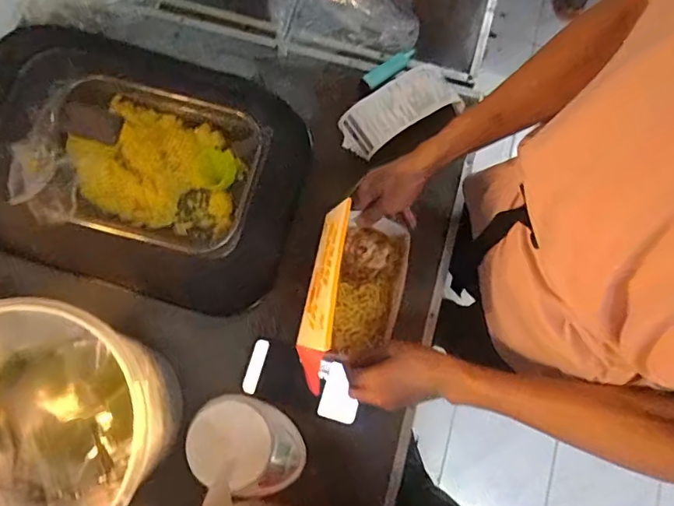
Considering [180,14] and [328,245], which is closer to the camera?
[328,245]

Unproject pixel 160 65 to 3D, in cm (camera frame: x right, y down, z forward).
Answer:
(-24.9, -26.5, 72.1)

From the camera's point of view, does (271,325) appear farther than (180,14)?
No

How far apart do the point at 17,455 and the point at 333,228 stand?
454 millimetres

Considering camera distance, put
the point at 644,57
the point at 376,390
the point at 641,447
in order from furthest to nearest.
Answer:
the point at 376,390 > the point at 641,447 > the point at 644,57

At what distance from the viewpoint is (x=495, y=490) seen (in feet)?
4.538

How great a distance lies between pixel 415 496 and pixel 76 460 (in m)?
0.439

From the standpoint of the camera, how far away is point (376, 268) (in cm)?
70.0

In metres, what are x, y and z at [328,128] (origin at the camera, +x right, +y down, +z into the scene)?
(-0.012, -0.190, 0.776)

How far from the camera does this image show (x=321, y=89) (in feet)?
2.589

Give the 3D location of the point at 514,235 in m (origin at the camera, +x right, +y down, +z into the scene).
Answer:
(0.192, -0.019, 0.551)

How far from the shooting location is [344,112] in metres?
0.773

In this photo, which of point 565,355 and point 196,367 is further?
point 196,367

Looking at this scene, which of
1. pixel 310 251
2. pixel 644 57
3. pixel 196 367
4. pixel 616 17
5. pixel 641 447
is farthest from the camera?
pixel 310 251

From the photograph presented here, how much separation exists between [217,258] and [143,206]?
14.0 cm

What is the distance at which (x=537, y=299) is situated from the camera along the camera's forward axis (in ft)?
1.725

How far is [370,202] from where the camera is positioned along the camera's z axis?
67.4cm

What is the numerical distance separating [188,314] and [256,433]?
18.5 centimetres

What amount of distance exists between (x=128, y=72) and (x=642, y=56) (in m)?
0.645

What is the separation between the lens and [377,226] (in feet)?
2.293

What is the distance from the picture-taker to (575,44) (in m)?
0.511

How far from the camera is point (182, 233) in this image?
28.39 inches

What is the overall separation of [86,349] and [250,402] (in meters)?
0.215
